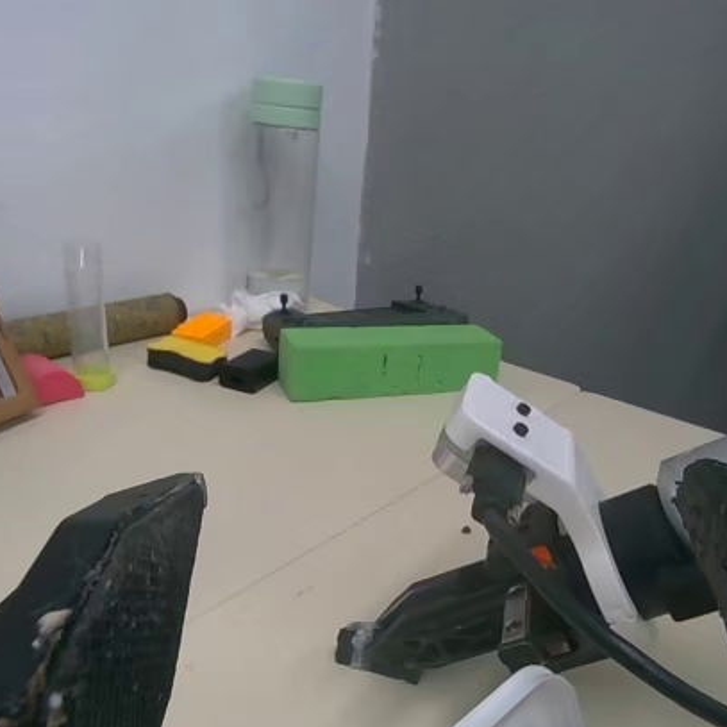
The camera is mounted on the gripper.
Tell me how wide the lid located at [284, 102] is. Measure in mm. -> 44
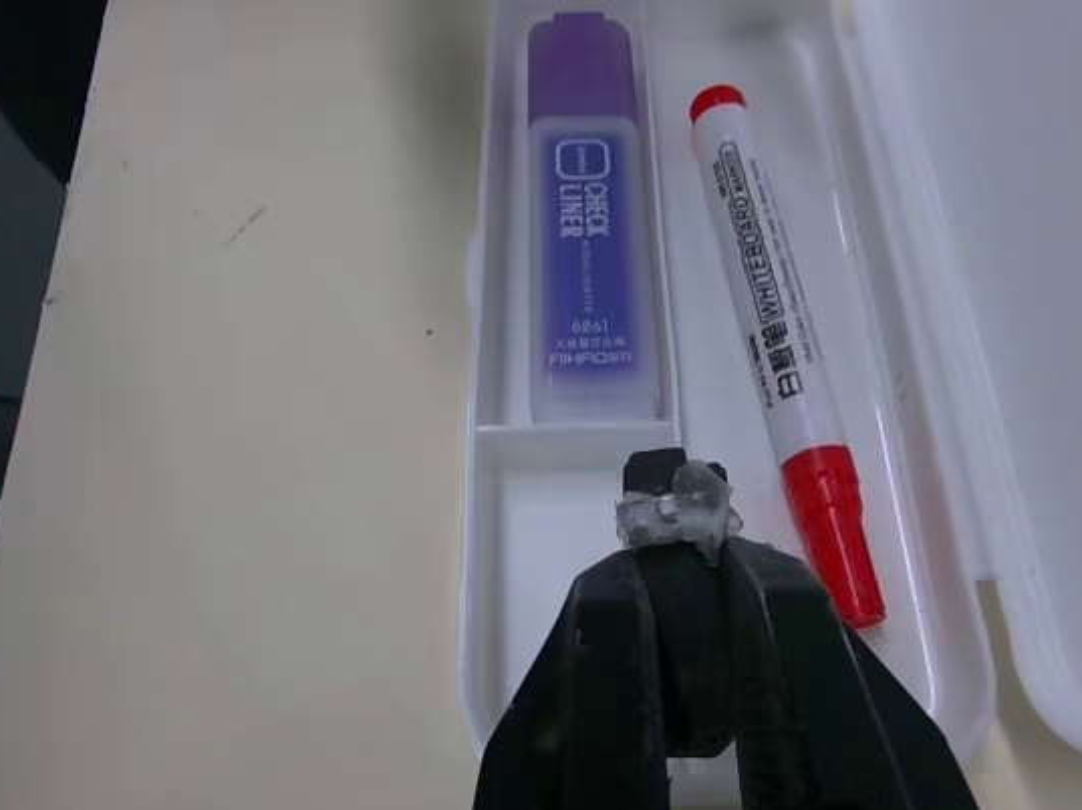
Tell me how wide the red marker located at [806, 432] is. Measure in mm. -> 14
